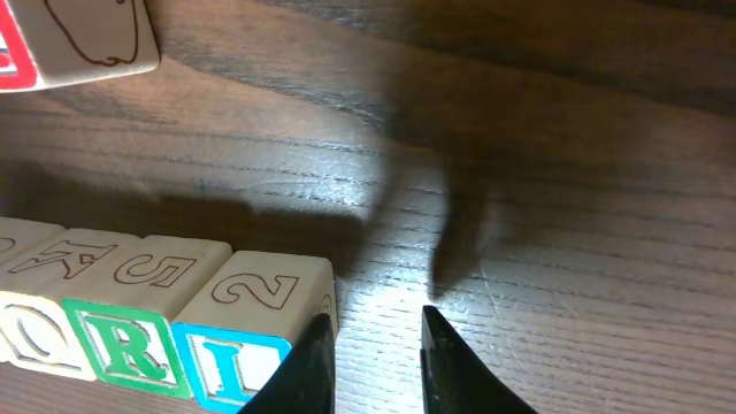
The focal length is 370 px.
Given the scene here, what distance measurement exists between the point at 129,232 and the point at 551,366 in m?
0.13

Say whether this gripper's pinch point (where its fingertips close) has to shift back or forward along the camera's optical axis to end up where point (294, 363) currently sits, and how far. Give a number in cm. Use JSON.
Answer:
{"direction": "back", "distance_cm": 2.7}

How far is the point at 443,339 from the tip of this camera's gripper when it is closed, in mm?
28

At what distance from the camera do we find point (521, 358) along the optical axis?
10.6cm

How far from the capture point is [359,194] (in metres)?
0.09

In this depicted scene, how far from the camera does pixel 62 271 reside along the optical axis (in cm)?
9.8

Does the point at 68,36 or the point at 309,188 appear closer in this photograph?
the point at 68,36

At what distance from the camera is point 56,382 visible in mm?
170

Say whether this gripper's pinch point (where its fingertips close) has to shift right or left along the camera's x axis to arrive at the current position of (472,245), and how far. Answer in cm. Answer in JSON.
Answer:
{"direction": "right", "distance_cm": 2.7}

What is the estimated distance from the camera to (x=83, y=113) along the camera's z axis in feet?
0.33

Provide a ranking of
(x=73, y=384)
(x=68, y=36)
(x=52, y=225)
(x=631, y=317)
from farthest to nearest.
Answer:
(x=73, y=384) > (x=52, y=225) > (x=631, y=317) > (x=68, y=36)

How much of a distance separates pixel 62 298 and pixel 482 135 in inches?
4.16

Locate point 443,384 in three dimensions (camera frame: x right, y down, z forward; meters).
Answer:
(0.014, 0.031, 0.064)

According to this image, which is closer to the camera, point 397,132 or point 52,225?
point 397,132

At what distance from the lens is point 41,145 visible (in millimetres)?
109

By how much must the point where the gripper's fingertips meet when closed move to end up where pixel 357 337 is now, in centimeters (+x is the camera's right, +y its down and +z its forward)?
(-0.2, 0.6, 2.1)

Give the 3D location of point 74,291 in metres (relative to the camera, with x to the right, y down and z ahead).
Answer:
(-0.071, 0.021, 0.091)

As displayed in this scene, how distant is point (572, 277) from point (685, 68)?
0.162 feet

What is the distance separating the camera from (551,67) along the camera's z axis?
2.85 inches

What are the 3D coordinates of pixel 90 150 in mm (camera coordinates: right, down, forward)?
(-78, -16, 106)

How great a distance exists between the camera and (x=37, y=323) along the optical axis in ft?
0.31

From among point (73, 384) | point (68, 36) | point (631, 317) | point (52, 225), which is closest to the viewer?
point (68, 36)

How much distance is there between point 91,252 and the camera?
10.6 centimetres

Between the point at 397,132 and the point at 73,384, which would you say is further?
the point at 73,384

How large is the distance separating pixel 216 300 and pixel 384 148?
53mm

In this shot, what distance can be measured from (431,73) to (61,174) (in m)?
0.11
